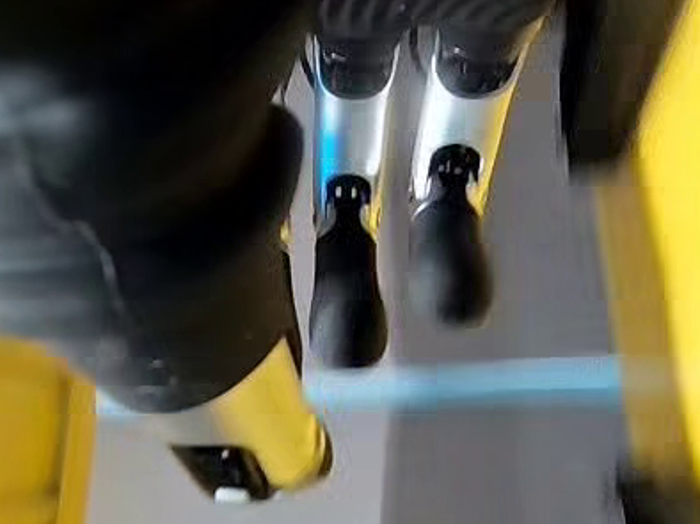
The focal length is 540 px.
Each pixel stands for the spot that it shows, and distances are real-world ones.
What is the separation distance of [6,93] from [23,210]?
0.01 meters

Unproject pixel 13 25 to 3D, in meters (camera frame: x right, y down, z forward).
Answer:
(-0.023, -0.016, 0.036)

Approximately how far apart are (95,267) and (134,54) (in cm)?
2.5

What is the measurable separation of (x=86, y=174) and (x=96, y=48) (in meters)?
0.01

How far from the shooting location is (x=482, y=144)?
14.3cm

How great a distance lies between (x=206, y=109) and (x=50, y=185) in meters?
0.02

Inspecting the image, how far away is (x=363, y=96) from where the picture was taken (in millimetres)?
125

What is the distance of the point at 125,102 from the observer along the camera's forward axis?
0.04 m

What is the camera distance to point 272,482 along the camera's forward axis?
0.14m

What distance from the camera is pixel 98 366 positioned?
0.07 m

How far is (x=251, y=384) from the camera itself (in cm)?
9.9

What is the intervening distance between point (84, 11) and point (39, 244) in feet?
0.08

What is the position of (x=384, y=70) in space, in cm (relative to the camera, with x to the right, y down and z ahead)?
(0.8, -4.5, 12.9)

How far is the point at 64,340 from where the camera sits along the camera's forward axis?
67mm

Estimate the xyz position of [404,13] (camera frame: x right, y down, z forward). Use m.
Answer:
(0.008, -0.038, 0.086)

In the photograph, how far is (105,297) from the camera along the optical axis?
0.06m

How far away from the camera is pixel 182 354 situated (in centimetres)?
8.0
